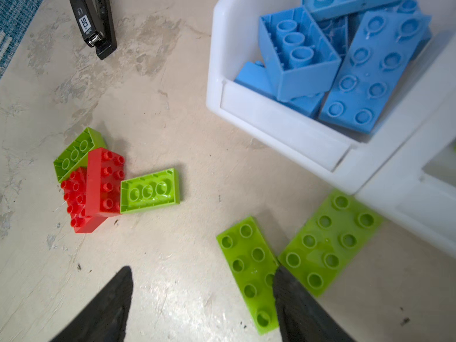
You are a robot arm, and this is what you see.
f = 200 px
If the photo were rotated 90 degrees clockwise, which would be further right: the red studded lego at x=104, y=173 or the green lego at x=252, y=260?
The red studded lego
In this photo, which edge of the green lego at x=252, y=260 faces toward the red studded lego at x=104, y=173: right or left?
Left
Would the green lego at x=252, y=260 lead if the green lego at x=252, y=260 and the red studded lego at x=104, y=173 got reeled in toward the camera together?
Yes
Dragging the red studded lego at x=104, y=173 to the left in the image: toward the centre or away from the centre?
Away from the centre
